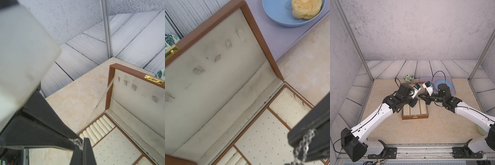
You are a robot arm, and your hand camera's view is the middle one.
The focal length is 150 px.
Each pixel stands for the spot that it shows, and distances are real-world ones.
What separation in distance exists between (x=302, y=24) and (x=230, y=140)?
338 millimetres

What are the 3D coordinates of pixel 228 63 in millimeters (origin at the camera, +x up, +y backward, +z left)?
(28, -258, 27)

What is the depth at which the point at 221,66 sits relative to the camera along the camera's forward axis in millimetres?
255

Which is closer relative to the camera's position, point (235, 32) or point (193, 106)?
point (235, 32)

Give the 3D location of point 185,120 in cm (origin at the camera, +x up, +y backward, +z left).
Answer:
(-5.6, -26.7, 9.0)

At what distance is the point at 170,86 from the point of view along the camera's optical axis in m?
0.229

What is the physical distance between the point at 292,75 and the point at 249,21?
0.196 m

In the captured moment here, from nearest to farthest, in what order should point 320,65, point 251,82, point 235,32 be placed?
1. point 235,32
2. point 251,82
3. point 320,65

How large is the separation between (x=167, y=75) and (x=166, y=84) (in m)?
0.013

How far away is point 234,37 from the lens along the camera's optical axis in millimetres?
242

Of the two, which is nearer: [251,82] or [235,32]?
[235,32]

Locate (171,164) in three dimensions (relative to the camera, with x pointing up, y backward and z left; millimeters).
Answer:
(-117, -269, 110)

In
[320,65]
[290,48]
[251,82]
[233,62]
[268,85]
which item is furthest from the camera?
[290,48]

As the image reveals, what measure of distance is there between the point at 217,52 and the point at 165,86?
0.248 feet

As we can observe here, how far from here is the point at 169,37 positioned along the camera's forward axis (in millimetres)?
492

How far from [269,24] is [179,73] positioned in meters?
0.325

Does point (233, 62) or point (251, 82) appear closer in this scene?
point (233, 62)

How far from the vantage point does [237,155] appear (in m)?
0.287

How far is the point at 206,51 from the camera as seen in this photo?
9.06 inches

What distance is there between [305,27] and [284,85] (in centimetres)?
21.3

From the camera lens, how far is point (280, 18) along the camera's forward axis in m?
0.454

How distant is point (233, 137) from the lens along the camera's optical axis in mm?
305

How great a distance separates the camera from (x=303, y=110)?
28.7 cm
